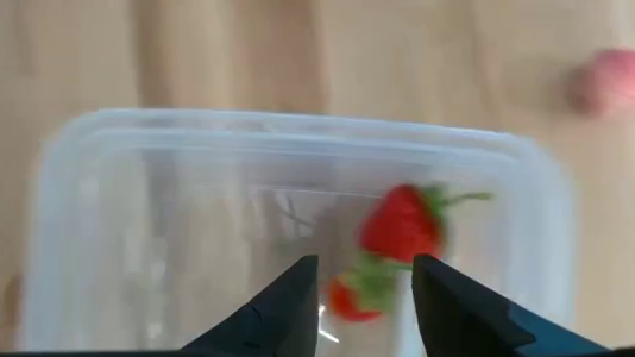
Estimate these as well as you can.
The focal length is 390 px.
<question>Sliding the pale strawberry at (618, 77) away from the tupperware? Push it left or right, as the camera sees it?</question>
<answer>Right</answer>
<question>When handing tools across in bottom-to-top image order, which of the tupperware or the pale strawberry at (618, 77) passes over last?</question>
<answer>The pale strawberry</answer>
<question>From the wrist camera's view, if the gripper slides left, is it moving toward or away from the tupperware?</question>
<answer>Toward</answer>
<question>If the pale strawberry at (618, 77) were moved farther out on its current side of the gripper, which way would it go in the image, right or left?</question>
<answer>Right</answer>
